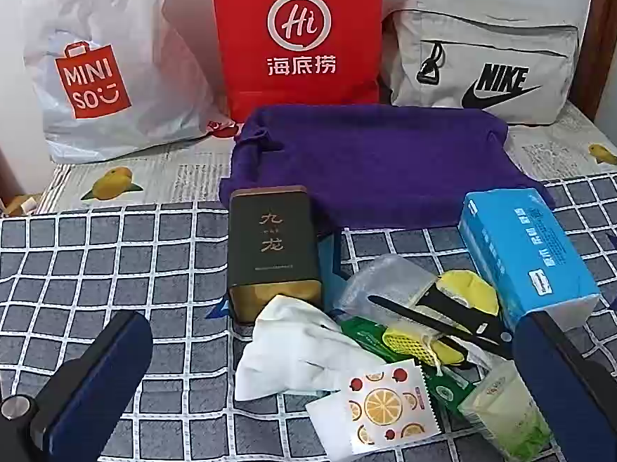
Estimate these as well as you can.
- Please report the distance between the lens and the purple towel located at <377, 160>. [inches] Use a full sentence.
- The camera is separated from the purple towel located at <377, 160> by 21.9 in.
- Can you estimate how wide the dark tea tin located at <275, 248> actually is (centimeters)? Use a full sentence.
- Width-wise, the dark tea tin located at <275, 248> comes in at 7.8 cm.
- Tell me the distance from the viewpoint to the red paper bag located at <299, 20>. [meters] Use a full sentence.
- The estimated depth of the red paper bag located at <299, 20> from the camera is 0.543 m.
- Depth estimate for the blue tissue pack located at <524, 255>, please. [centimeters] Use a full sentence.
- The blue tissue pack located at <524, 255> appears at a camera distance of 36.2 cm.
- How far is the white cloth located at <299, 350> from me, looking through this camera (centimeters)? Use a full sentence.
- The estimated depth of the white cloth located at <299, 350> from the camera is 30.7 cm.
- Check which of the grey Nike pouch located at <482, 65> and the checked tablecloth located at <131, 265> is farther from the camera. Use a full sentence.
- Comparing the grey Nike pouch located at <482, 65> with the checked tablecloth located at <131, 265>, the object at greater depth is the grey Nike pouch.
